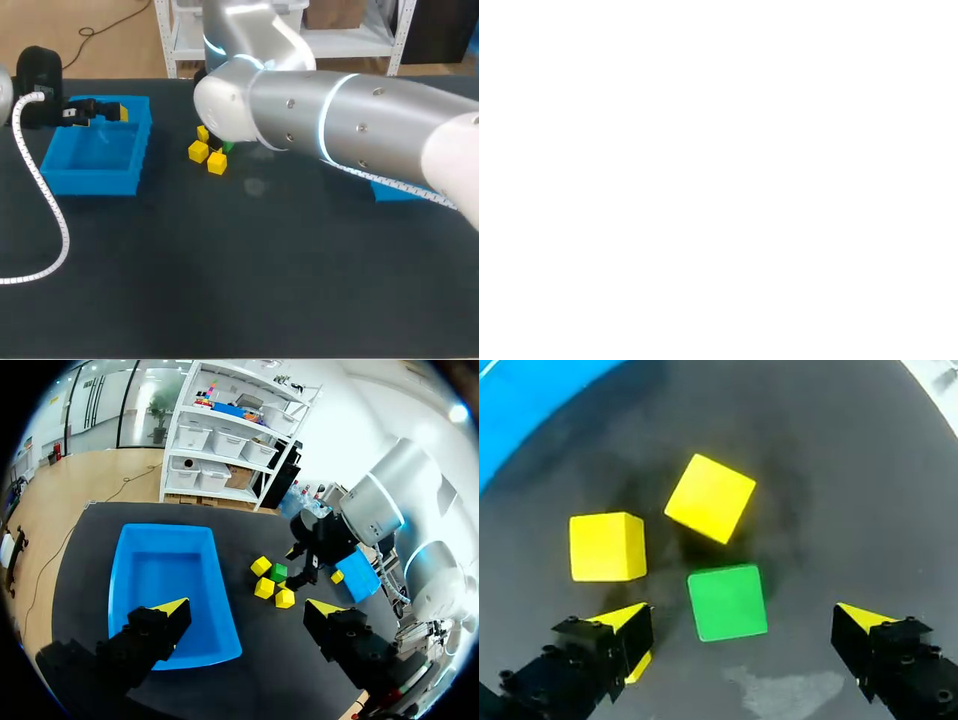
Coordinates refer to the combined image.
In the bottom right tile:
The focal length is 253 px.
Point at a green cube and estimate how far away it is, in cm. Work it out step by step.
Position in the image: (727, 603)
Opposite edges: (692, 609), (763, 597)
Size in pixels = sqrt((763 - 692)**2 + (609 - 597)**2) = 72 px
True size ~ 2.9 cm
Depth = focal length * true size / size in pixels = 253 * 2.9 / 72 = 10.2 cm
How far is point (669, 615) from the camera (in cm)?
11.9
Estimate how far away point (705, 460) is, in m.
0.102
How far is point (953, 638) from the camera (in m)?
0.133
